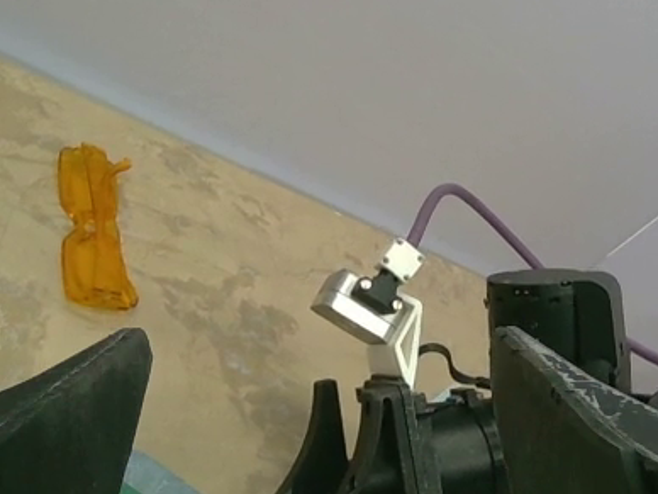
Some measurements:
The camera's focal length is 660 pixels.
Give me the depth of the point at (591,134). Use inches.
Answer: Somewhere near 30.9 in.
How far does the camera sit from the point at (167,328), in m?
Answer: I'd say 0.468 m.
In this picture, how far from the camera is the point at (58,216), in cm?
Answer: Its depth is about 46.9 cm.
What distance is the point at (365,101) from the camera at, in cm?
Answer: Maybe 68.0 cm.
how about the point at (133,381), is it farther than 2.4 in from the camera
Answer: yes
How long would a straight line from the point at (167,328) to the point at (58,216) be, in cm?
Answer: They're about 11.0 cm apart.
